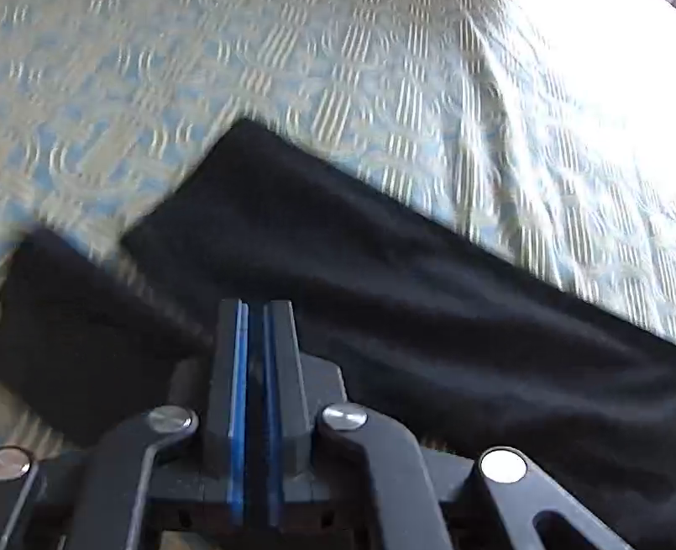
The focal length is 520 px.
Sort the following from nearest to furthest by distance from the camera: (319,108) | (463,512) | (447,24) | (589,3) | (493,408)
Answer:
(463,512) → (493,408) → (319,108) → (447,24) → (589,3)

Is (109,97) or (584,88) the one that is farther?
(584,88)

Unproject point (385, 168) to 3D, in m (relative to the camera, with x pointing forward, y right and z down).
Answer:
(0.371, 0.035, -0.077)

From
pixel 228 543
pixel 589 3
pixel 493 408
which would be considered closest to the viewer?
pixel 228 543

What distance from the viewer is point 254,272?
28.7cm

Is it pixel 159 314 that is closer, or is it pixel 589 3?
pixel 159 314

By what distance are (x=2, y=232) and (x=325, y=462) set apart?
23.8cm

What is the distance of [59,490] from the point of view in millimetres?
65

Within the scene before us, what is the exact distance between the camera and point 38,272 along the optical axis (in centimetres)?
23.1

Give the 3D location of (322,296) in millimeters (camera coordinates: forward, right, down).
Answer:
(297, -9, 12)

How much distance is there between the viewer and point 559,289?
1.248 feet

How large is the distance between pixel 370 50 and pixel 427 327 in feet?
0.901

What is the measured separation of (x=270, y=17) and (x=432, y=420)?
356 millimetres

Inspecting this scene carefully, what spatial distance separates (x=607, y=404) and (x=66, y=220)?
0.381 metres

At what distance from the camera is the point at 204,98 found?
0.336 m

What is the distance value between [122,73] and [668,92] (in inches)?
37.69

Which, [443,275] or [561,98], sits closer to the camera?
[443,275]

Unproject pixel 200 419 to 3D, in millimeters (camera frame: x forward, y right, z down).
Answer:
(82, -22, 25)

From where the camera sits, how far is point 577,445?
0.308m

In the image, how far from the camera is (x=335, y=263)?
31.3cm

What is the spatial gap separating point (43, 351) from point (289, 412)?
18.4cm

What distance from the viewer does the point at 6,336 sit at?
0.688ft

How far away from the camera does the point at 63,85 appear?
11.48 inches
